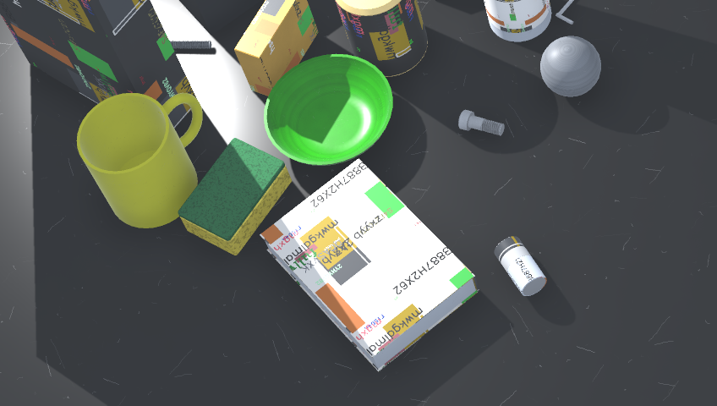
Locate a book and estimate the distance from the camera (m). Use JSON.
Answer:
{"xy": [369, 264], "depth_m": 1.775}

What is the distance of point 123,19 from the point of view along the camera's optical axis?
1780 millimetres

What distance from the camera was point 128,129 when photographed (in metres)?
1.882

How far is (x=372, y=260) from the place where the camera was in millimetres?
1777

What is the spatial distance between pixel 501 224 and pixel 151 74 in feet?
1.179

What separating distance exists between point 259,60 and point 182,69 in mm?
79

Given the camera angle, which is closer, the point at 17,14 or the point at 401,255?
the point at 401,255

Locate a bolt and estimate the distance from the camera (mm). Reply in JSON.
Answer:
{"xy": [478, 123], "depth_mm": 1847}

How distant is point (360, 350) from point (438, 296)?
0.087 meters

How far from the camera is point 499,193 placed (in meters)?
1.821

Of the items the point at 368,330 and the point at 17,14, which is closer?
the point at 368,330

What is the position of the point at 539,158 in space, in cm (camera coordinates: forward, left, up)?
(183.2, -16.8, 4.1)

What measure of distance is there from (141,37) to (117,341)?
0.923ft

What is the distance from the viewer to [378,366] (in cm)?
175.0

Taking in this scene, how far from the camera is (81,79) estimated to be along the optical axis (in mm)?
1934

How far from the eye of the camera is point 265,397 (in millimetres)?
1761

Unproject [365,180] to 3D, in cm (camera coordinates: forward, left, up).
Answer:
(182.2, -0.7, 2.1)

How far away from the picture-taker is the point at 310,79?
1910 mm
